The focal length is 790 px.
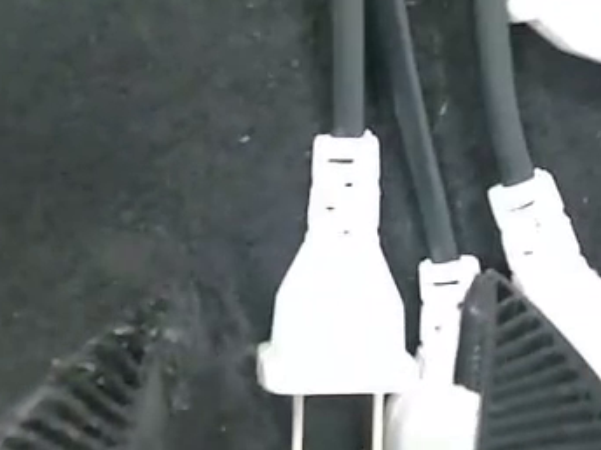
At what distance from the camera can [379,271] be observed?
0.390 feet

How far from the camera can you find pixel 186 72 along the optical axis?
0.383ft

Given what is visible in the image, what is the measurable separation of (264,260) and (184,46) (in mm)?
36

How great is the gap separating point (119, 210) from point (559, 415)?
68mm

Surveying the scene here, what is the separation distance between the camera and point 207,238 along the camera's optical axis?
124 millimetres

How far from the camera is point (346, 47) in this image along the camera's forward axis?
117 millimetres

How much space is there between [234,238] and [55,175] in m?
0.029

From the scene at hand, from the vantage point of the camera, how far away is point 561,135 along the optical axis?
0.127 metres

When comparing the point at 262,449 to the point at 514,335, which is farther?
the point at 262,449

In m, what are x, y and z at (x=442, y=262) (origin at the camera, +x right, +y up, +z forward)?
(0.022, -0.006, 0.126)

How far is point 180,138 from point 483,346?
5.3 centimetres

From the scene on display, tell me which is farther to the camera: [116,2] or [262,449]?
[262,449]

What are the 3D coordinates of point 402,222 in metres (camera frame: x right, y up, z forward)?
(0.016, 0.000, 0.127)

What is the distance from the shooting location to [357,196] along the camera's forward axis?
4.58 inches

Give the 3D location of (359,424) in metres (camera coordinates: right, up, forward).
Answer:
(0.010, -0.034, 0.135)

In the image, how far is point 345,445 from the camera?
0.136 metres

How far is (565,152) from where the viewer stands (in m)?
0.128

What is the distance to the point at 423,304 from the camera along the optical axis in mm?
128
